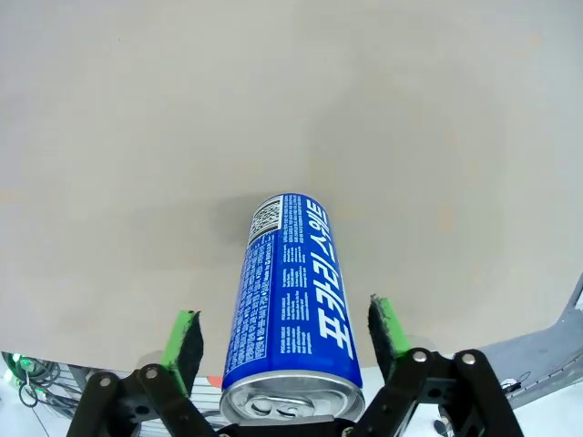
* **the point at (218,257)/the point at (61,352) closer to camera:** point at (218,257)
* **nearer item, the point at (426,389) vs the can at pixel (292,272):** point at (426,389)
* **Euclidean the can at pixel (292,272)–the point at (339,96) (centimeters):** 10.5
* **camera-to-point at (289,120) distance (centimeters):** 18.1
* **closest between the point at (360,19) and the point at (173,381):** point at (173,381)
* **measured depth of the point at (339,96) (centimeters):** 17.4
